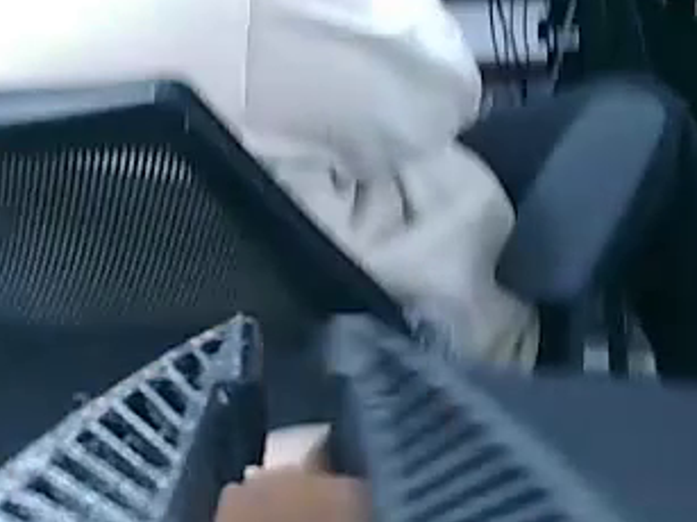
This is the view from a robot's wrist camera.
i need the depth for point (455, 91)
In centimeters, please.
63
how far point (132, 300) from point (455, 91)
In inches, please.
9
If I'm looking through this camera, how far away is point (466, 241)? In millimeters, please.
669
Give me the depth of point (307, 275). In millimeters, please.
520
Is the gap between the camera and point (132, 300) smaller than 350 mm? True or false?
False
